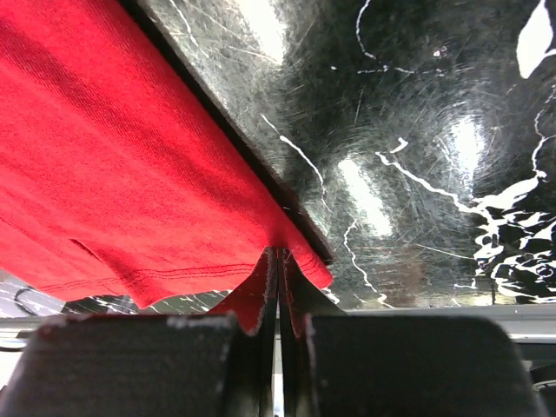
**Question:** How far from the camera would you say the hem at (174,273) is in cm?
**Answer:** 19.7 centimetres

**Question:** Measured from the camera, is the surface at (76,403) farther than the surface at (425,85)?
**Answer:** No

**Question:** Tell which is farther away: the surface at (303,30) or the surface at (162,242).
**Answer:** The surface at (162,242)

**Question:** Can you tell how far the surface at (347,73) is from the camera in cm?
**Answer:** 9.0 centimetres

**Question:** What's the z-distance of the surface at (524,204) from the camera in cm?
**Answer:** 11.5 centimetres

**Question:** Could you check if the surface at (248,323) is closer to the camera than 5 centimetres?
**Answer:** No

